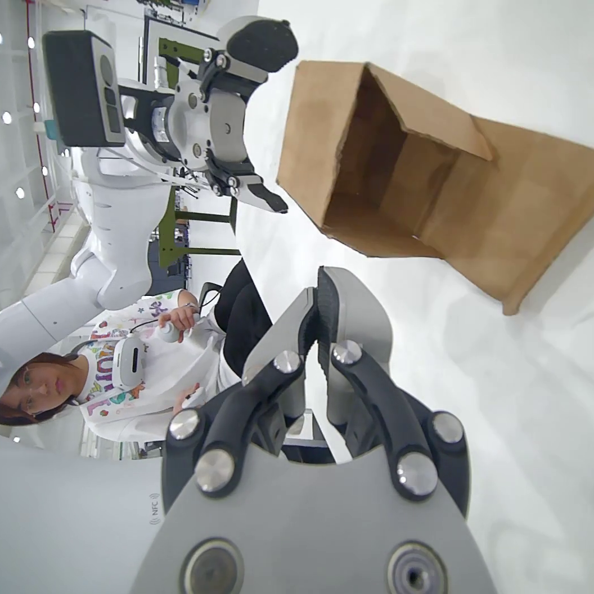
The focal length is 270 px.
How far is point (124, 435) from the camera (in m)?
0.724
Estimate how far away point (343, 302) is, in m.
0.096
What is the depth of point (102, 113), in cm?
15.8
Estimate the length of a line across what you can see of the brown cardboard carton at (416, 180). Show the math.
True span ≈ 17.8 cm
Edges: (285, 131), (570, 239)
Span in the image = √((570 - 285)² + (239 - 131)²) = 305 px
